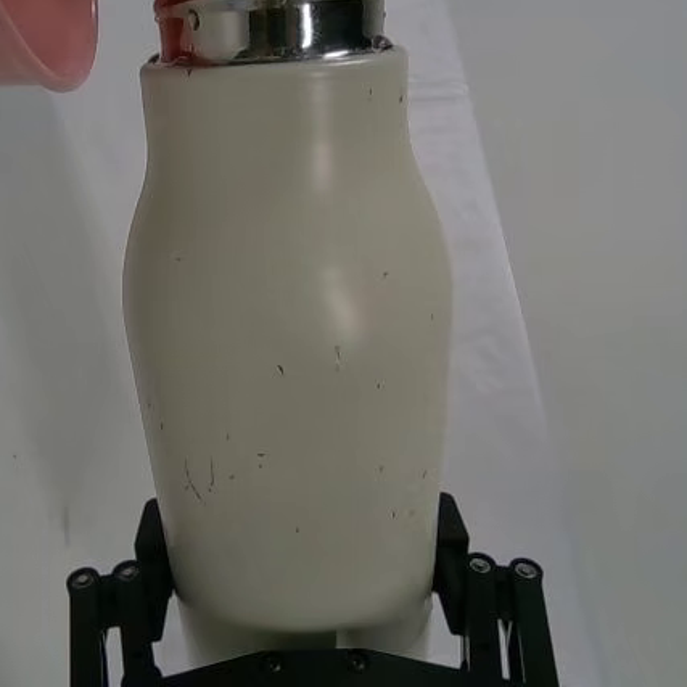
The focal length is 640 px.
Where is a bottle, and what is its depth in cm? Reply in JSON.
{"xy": [290, 292], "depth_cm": 10.4}
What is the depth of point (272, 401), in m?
0.11
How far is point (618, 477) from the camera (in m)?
0.53
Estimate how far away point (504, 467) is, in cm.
49.5
